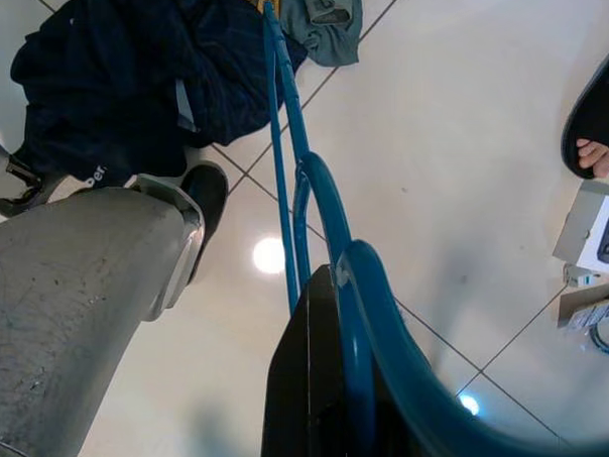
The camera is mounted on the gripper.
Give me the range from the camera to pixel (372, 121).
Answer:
62.2 cm.
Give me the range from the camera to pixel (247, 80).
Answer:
55.4 cm.
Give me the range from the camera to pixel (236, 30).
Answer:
53.0 cm.
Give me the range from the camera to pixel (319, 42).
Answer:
56.7 cm.
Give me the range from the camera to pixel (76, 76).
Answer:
47.9 cm.
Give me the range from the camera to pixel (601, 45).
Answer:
63.9 cm.
